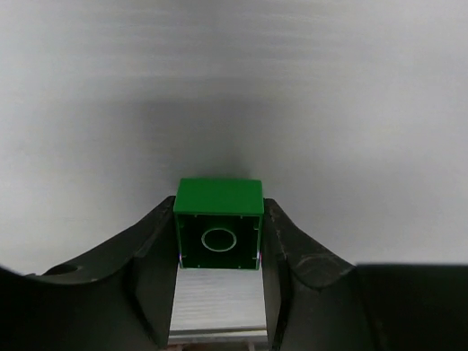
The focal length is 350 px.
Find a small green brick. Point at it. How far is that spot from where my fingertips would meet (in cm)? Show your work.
Where the fingertips would meet: pixel (221, 204), depth ≈ 14.9 cm
Small green brick: pixel (217, 211), depth ≈ 12.5 cm
Ahead = object depth − fingertip depth = 12.5 − 14.9 = -2.4 cm
Right of the fingertips ≈ 0.0 cm
Down from the fingertips ≈ 0.0 cm
Straight-line distance = √(ahead² + right² + down²) = √((-2.4)² + 0.0² + 0.0²) = 2.4 cm
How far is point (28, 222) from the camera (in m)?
0.158
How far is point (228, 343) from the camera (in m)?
0.241
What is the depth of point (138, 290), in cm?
8.2
